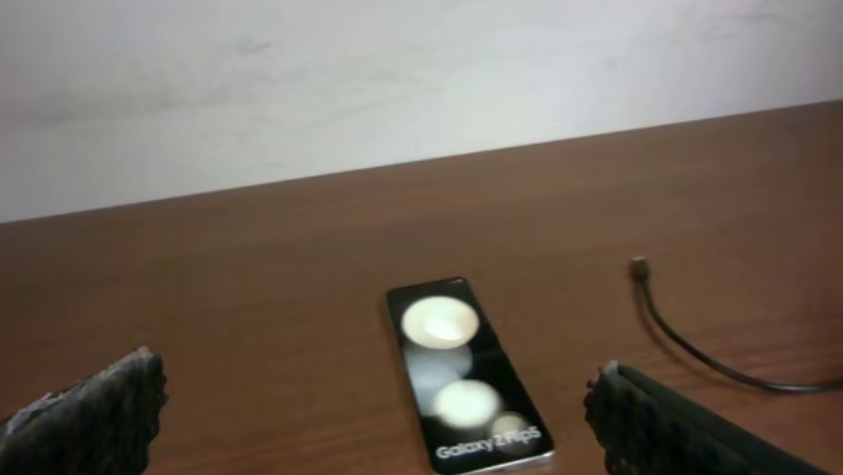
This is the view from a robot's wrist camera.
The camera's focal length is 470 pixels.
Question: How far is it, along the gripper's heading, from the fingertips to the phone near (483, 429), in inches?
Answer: approximately 4.7 inches

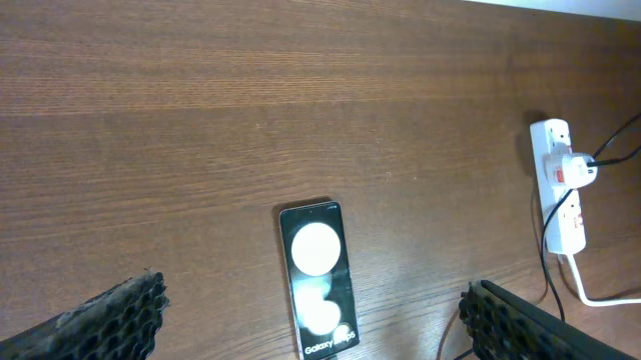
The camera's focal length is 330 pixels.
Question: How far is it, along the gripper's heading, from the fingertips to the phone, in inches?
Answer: approximately 7.5 inches

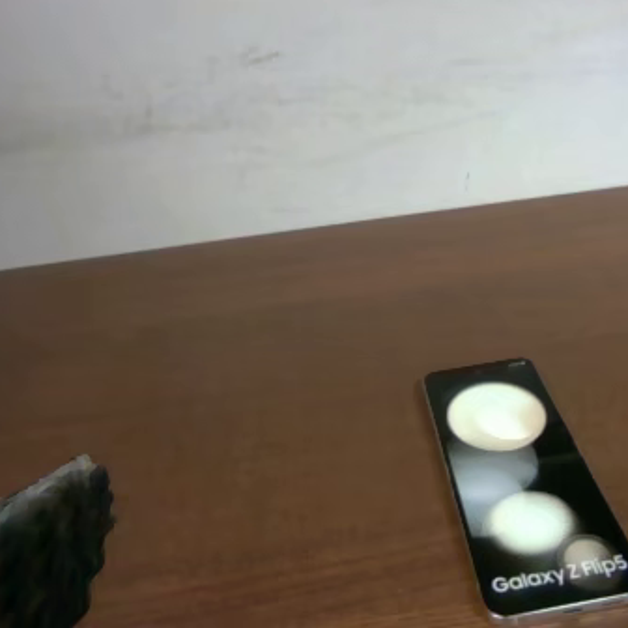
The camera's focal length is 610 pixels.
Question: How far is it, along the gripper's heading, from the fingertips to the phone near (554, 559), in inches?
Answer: approximately 4.6 inches

